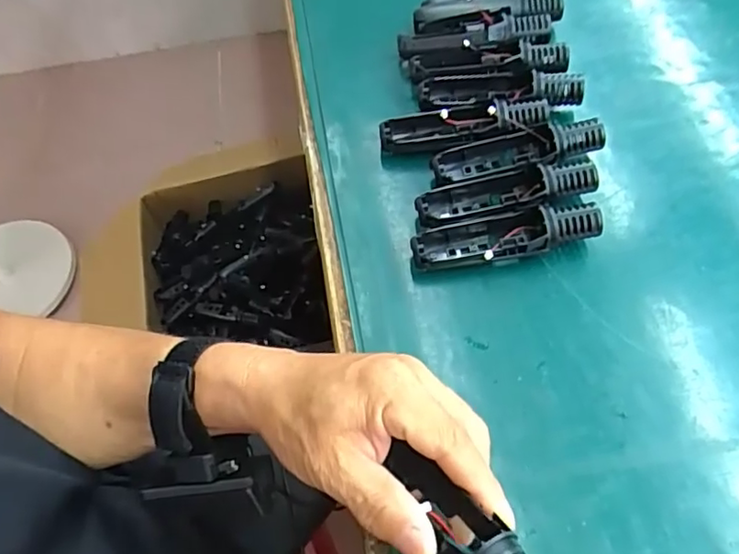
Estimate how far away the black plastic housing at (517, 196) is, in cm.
40.9
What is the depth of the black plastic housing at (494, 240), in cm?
39.1
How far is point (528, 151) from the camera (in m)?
0.41
